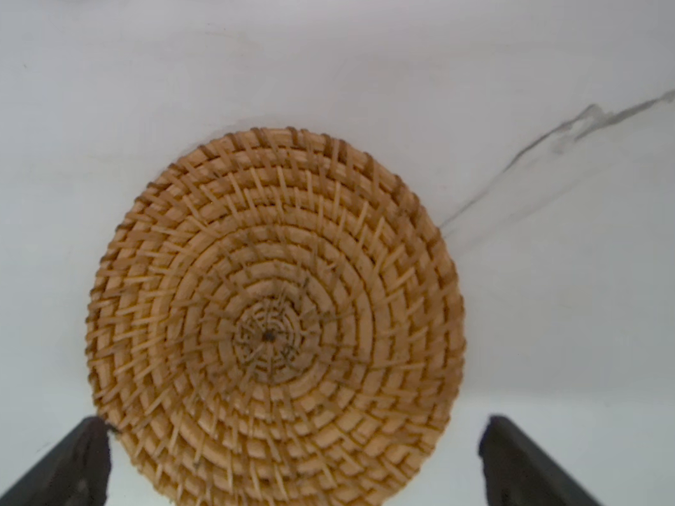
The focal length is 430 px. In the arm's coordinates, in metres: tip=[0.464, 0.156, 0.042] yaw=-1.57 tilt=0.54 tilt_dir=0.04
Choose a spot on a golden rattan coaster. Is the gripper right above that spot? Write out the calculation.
Golden rattan coaster: pixel (275, 323)
Going straight down, the gripper lands at: (297, 407)
Error right in the picture ≈ -0.006 m
Error up in the picture ≈ 0.021 m
Picture right, in the arm's axes = (cos(yaw), sin(yaw)) = (cos(-1.57), sin(-1.57)) = (0.001, -1.000)
Picture up, in the arm's axes = (-sin(yaw), cos(yaw)) = (1.000, 0.001)
Move = error right × picture right + error up × picture up = -0.006 × (0.001, -1.000) + 0.021 × (1.000, 0.001) = (0.021, 0.006) m
New position = tip + move = (0.464, 0.156) + (0.021, 0.006) = (0.485, 0.162) m
Length of the move = √(0.021² + 0.006²) = 0.022 m
Lined up (within 0.02 m)? 0.022 ≥ 0.02, so no
